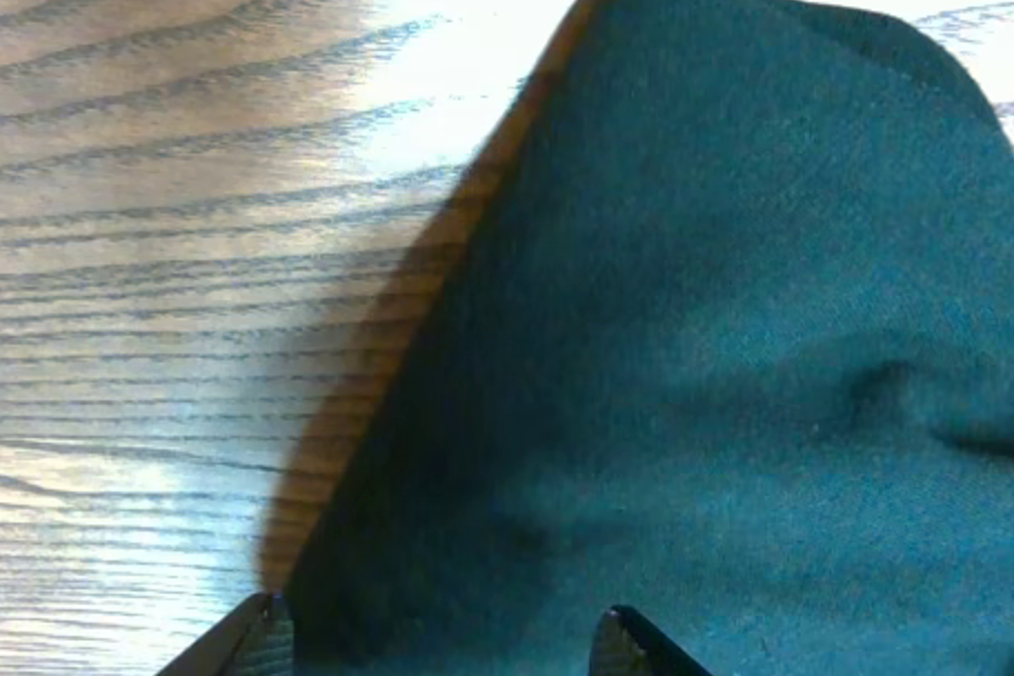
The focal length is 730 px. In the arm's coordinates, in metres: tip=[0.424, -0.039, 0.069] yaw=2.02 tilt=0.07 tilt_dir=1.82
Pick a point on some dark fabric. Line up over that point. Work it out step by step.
Dark fabric: pixel (759, 421)
Spot straight below the gripper: (421, 385)
Gap right in the image ≈ 0.074 m
Gap up in the image ≈ -0.007 m
Image right, in the arm's axes = (cos(yaw), sin(yaw)) = (cos(2.02), sin(2.02)) = (-0.434, 0.901)
Image up, in the arm's axes = (-sin(yaw), cos(yaw)) = (-0.901, -0.434)
Move = gap right * image right + gap up * image up = 0.074 * (-0.434, 0.901) + (-0.007) * (-0.901, -0.434) = (-0.026, 0.070) m
Target = tip + move = (0.424, -0.039) + (-0.026, 0.070) = (0.398, 0.031) m
Distance to move = sqrt((-0.026)^2 + 0.070^2) = 0.075 m
Lined up to begin with (within 0.02 m)? 0.075 >= 0.02, so no
